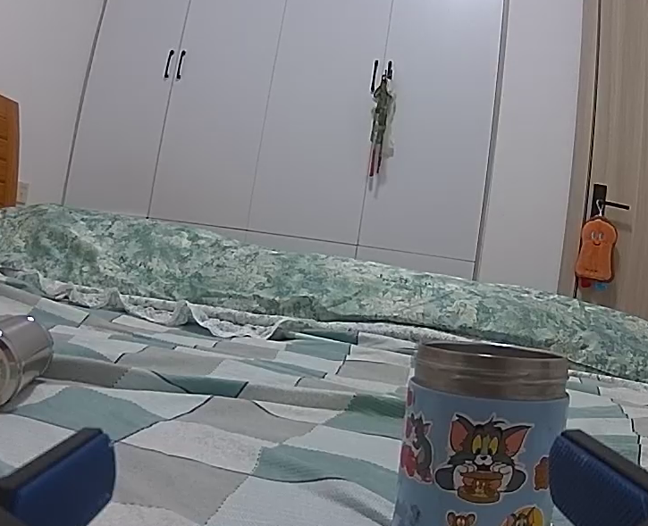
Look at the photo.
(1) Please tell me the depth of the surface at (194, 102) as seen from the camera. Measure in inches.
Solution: About 101.9 inches.
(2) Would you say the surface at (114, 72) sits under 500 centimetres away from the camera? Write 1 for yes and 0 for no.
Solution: 1
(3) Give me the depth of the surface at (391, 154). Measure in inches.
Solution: About 94.7 inches.
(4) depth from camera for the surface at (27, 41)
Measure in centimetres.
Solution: About 227.7 centimetres.
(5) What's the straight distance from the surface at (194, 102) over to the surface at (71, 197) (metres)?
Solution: About 0.673 metres.
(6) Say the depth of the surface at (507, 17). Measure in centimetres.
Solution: About 233.9 centimetres.
